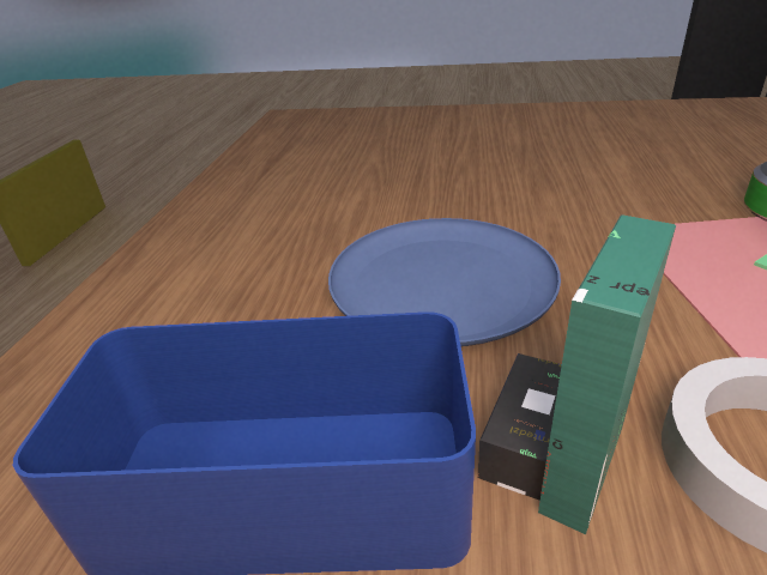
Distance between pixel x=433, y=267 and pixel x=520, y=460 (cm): 20.9
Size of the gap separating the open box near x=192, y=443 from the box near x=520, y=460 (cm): 0.7
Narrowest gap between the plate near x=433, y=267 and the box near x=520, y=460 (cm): 3.4
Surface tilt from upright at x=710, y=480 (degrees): 1
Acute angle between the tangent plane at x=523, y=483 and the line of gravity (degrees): 0
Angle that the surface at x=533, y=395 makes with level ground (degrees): 0
